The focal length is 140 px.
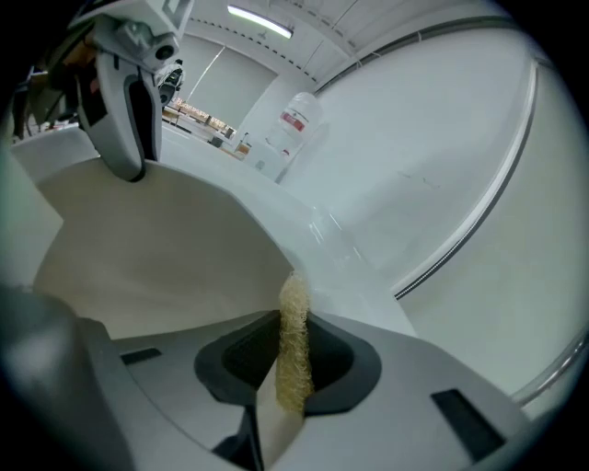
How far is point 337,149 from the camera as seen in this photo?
1.735 ft

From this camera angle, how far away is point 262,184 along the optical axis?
303 millimetres

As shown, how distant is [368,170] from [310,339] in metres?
0.418

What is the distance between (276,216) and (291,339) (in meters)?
0.212

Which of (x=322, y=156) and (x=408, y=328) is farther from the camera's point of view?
(x=322, y=156)

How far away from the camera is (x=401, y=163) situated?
258mm

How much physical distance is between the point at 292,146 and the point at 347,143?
22.64 inches

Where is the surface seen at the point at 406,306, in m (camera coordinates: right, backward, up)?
(0.277, -0.263, -0.163)

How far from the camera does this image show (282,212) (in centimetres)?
29.1

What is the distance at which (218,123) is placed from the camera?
2.612m

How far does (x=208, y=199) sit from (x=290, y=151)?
3.399ft

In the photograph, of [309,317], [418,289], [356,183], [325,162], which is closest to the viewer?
[309,317]

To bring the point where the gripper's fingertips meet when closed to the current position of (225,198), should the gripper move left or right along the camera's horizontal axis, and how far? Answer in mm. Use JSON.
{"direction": "left", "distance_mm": 60}

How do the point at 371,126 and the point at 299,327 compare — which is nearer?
the point at 299,327

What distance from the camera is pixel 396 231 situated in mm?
224

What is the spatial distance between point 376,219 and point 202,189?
1.004 feet

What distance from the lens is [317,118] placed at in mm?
819

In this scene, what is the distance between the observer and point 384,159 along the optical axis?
0.306 metres

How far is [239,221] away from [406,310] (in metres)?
0.399

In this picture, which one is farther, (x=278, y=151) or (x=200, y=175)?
(x=278, y=151)

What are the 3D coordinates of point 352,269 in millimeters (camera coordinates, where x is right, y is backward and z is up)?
(109, -240, -54)

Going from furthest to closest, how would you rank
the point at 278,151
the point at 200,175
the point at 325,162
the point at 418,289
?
the point at 278,151 → the point at 325,162 → the point at 418,289 → the point at 200,175

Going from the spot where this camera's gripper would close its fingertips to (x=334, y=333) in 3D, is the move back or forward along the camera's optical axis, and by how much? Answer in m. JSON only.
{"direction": "back", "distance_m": 0.040}

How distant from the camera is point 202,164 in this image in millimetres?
212

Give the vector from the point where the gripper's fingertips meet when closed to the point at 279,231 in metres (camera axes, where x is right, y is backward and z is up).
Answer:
(-0.014, -0.122, 0.067)

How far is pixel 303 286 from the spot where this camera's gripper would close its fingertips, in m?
0.022

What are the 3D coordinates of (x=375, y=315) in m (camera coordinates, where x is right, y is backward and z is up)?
(0.124, -0.175, -0.112)
